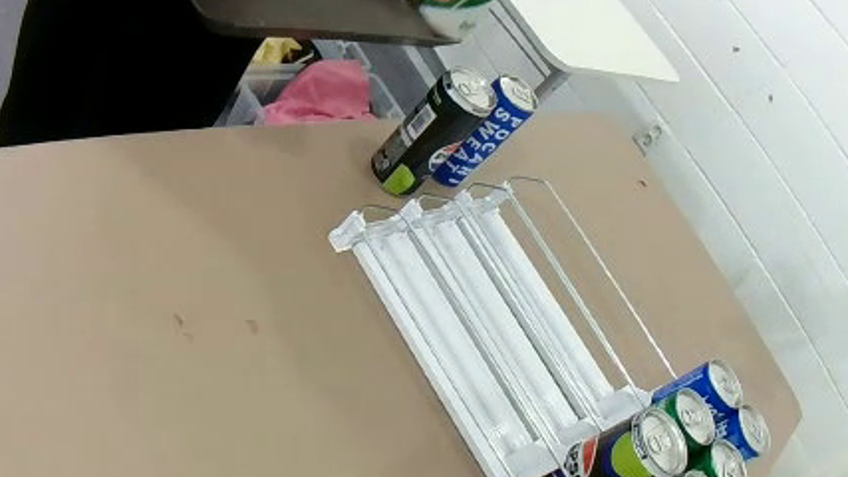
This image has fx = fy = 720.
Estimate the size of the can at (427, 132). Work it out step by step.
Physical span: about 13.9 cm
Edge pixels: (380, 180), (482, 78)
Span in the image = sqrt((482 - 380)^2 + (180 - 78)^2) = 144 px
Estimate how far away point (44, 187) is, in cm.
46.8
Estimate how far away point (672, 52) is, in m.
2.027
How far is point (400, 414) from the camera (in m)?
0.566
